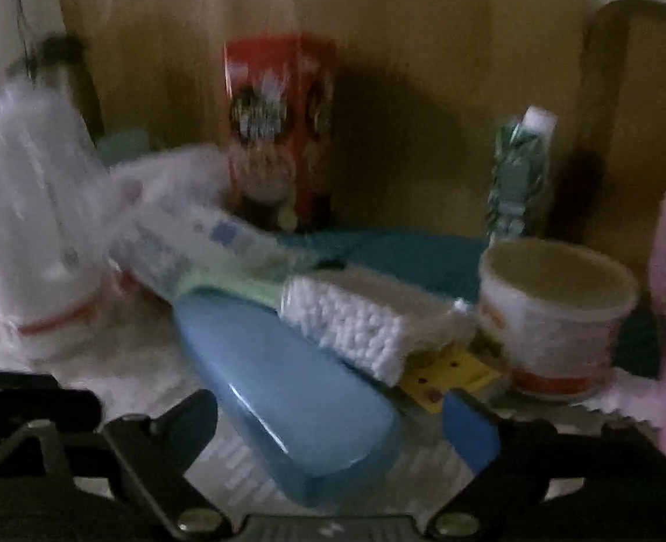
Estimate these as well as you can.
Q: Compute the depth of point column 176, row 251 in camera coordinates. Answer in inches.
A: 10.5
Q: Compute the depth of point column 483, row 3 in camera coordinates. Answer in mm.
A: 341
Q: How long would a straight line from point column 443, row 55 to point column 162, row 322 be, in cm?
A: 35.3
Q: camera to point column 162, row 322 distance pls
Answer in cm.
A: 26.8
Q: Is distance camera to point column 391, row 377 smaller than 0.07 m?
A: Nope
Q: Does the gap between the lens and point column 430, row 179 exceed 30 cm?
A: Yep
